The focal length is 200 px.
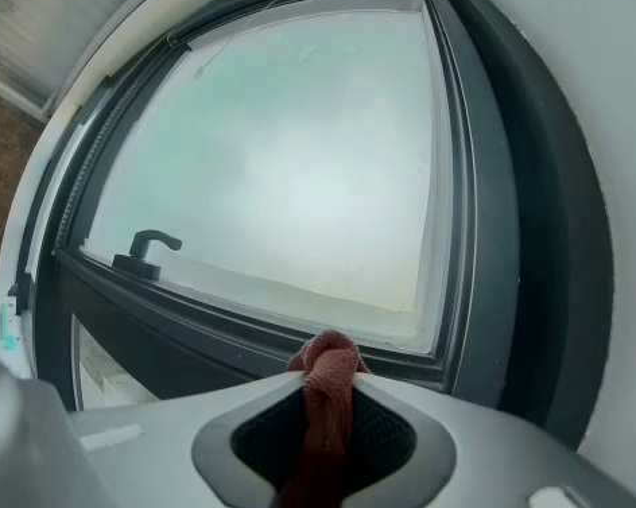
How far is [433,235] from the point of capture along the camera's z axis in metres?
0.19

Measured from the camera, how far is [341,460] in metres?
0.07

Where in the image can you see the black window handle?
(139,247)

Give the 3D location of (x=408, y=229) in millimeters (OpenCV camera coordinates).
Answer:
(94, -27, 201)

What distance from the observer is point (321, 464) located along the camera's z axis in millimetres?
67

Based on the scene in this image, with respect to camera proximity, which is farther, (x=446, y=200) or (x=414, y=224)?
(x=414, y=224)

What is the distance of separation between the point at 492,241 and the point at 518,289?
0.03m

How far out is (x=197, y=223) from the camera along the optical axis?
26.9cm

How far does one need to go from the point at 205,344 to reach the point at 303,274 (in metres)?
0.12

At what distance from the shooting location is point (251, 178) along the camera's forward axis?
0.27m

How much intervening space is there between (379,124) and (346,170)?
8.5cm

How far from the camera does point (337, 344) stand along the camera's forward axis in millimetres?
98

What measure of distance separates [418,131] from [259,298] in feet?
0.93

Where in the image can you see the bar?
(239,318)

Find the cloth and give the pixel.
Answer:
(315, 469)

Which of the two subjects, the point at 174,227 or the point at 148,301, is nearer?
the point at 148,301

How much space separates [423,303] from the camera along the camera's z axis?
0.17m

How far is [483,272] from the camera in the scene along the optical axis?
96mm

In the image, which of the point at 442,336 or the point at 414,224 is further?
the point at 414,224

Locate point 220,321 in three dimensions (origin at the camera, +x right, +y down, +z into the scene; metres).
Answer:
(-0.081, 0.054, 0.154)
